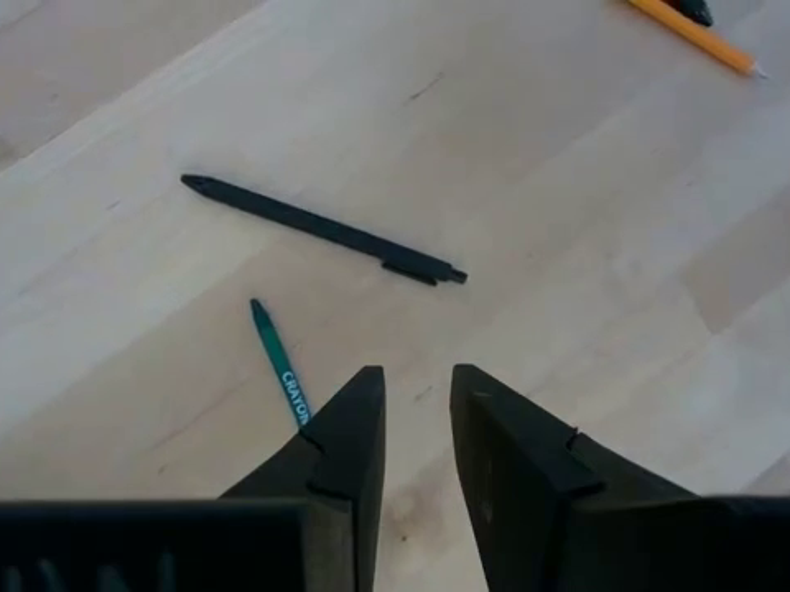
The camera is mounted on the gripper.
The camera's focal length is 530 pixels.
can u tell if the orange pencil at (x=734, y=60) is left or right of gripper right
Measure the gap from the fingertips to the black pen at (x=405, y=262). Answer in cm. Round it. approx. 16 cm
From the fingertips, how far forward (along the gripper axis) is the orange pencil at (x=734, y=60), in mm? approx. 223 mm
